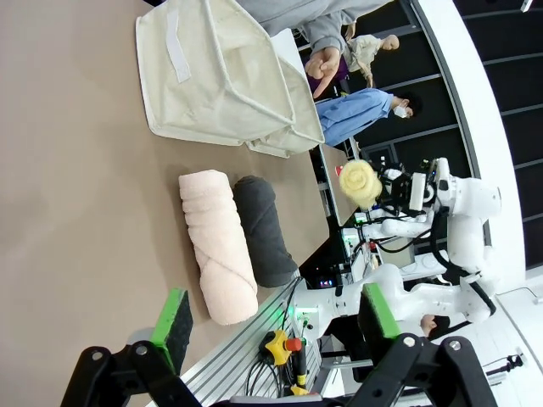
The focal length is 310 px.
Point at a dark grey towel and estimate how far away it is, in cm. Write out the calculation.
Pixel: (274, 266)
Edges: (246, 176), (280, 285)
Span in the image = sqrt((280 - 246)^2 + (285 - 176)^2) = 114 px
Physical span ≈ 20.6 cm
Distance = focal length * physical span / span in the image = 310 * 20.6 / 114 = 56.0 cm
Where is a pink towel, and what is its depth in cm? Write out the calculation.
Pixel: (215, 232)
Edges: (200, 172), (237, 321)
Span in the image = sqrt((237 - 200)^2 + (321 - 172)^2) = 154 px
Physical span ≈ 20.9 cm
Distance = focal length * physical span / span in the image = 310 * 20.9 / 154 = 42.1 cm
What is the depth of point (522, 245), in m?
3.314
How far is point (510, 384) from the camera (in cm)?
181.1
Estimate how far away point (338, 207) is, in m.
2.075
